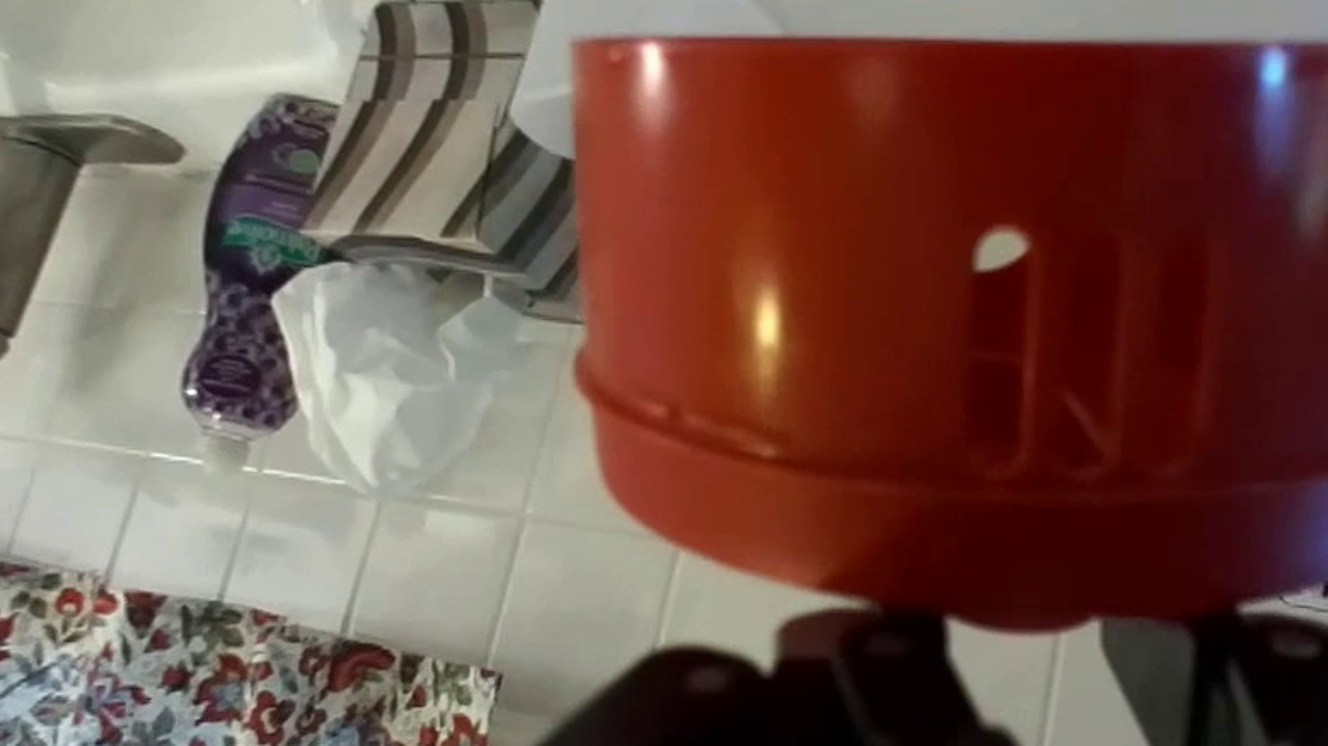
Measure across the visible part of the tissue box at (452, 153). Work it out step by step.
Real size ≈ 13.5 cm
Endpoints: (434, 262), (479, 0)
Apparent size = √((479 - 434)² + (262 - 0)²) = 266 px
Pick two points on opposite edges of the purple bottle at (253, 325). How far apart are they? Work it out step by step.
Real size ≈ 24.8 cm
Endpoints: (233, 468), (287, 96)
Apparent size = √((287 - 233)² + (468 - 96)²) = 376 px
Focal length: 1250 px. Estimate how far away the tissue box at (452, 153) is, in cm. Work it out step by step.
Depth = focal length × real size / apparent size = 1250 × 13.5 / 266 = 63.4 cm
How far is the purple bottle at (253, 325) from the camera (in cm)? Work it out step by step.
Depth = focal length × real size / apparent size = 1250 × 24.8 / 376 = 82.4 cm
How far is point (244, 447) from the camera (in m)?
0.84
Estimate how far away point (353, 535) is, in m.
0.83
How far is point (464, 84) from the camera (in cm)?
61.0
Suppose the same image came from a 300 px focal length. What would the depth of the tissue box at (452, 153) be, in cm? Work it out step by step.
Depth = focal length × real size / apparent size = 300 × 13.5 / 266 = 15.2 cm
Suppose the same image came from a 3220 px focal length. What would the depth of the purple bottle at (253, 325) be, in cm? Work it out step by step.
Depth = focal length × real size / apparent size = 3220 × 24.8 / 376 = 212.4 cm
